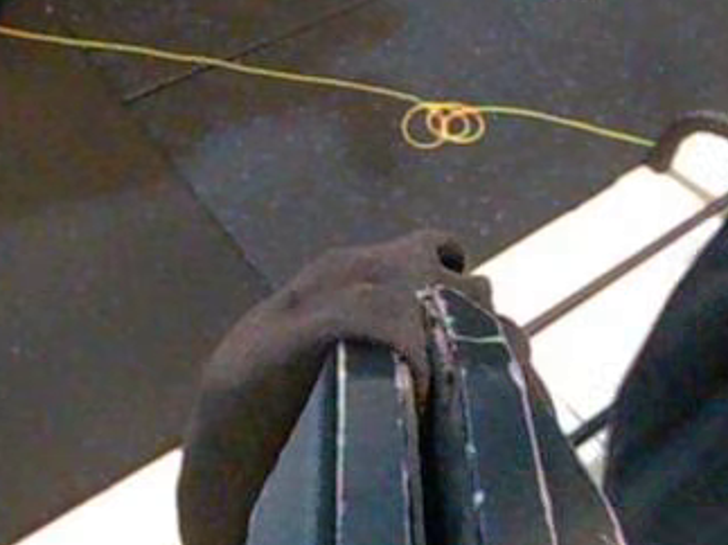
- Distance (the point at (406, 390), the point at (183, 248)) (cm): 98.5
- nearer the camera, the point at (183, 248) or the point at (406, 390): point at (406, 390)
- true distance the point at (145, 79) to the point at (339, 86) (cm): 25.6
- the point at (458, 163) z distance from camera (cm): 113.8
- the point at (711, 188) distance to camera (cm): 113.7
